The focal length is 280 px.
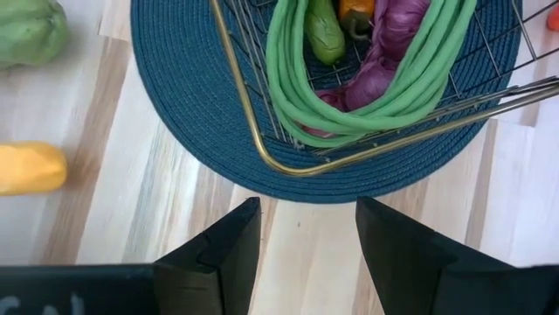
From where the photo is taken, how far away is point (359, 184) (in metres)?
0.265

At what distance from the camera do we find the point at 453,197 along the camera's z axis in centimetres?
26.4

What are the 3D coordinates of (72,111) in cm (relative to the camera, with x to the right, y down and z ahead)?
(-20.9, -4.9, 27.9)

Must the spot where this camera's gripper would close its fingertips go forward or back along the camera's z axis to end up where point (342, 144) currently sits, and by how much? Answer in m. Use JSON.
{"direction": "forward", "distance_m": 0.084}

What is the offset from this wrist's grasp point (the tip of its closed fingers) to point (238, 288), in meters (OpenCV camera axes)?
(-0.021, 0.015, -0.035)

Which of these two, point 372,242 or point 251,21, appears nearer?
point 372,242

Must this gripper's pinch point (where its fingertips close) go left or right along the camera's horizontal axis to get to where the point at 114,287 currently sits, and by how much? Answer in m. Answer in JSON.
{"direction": "left", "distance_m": 0.032}

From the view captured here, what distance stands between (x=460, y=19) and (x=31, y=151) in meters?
0.338

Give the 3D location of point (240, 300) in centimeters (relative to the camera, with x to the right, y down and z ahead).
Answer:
(-1.1, 3.8, 7.6)

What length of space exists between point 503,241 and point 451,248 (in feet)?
0.866

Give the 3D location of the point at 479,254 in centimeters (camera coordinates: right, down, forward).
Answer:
(4.4, 2.1, 6.2)

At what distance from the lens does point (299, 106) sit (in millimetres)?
180

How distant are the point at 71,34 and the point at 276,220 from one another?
27.8 centimetres

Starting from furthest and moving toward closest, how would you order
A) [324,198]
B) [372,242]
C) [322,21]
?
[324,198] → [322,21] → [372,242]

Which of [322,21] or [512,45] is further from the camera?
[512,45]

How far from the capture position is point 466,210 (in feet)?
0.865

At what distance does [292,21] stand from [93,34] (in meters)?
0.215

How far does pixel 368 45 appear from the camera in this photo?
27.1 cm

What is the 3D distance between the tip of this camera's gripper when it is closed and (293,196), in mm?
158

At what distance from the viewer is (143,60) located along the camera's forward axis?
27.8 cm

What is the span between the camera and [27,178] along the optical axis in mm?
234

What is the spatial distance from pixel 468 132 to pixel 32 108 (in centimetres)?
42.7

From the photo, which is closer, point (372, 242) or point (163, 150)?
point (372, 242)

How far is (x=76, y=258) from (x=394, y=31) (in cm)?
34.3

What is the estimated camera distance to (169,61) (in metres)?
0.278

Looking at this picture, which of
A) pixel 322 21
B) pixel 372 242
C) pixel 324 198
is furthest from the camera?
pixel 324 198

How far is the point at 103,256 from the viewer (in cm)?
27.2
